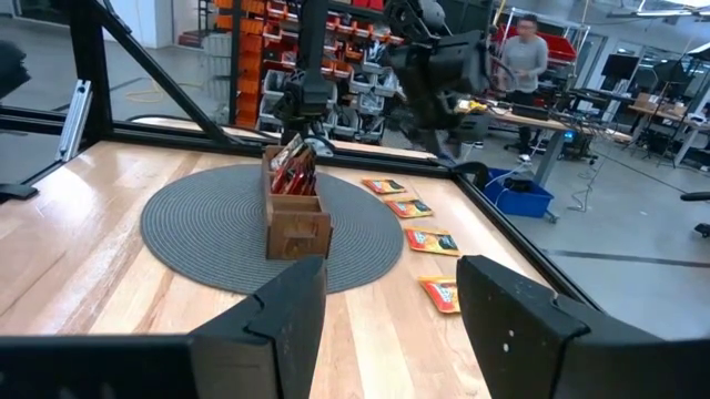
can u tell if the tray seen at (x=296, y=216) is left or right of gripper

Left

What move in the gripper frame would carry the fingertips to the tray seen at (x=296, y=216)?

Left: 84mm; down: 116mm; forward: 299mm

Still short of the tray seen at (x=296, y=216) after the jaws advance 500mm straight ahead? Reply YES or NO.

NO

